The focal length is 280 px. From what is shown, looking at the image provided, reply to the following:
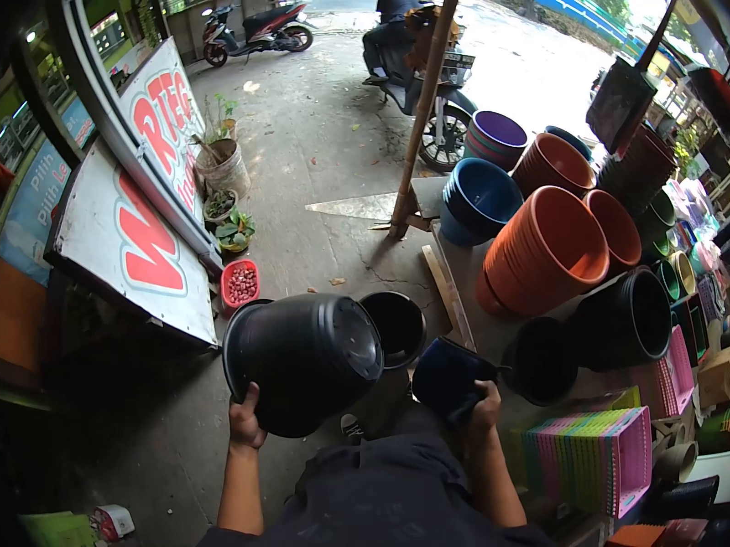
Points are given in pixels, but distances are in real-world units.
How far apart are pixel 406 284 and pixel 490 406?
1179 mm

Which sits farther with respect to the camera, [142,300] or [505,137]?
[505,137]

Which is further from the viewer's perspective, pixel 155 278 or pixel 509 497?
pixel 155 278

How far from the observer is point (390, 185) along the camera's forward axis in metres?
1.796

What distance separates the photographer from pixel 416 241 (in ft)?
5.276

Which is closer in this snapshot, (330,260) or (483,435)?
(483,435)

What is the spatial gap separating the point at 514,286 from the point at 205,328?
1274 millimetres

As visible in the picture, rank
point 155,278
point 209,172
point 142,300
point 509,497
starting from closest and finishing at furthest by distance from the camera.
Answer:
point 509,497, point 142,300, point 155,278, point 209,172

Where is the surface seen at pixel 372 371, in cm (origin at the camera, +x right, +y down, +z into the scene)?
(1.2, 17.0, 46.8)

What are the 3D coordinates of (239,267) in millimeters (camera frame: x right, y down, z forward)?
(-729, -38, 1516)

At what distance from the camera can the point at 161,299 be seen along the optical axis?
32.89 inches

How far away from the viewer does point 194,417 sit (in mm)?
1152

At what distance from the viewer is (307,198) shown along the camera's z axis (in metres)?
1.773

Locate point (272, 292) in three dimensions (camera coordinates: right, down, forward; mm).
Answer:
(-507, 104, 1487)

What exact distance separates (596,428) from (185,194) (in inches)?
78.16

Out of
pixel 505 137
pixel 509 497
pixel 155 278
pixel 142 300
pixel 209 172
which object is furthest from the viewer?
pixel 209 172

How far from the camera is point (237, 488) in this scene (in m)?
0.328

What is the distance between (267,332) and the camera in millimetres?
447

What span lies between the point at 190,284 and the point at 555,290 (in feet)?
4.670

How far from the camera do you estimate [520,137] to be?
0.949 metres

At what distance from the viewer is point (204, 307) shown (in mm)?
1218

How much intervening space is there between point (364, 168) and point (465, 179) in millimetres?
1104

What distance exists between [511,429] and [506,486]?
1.912ft
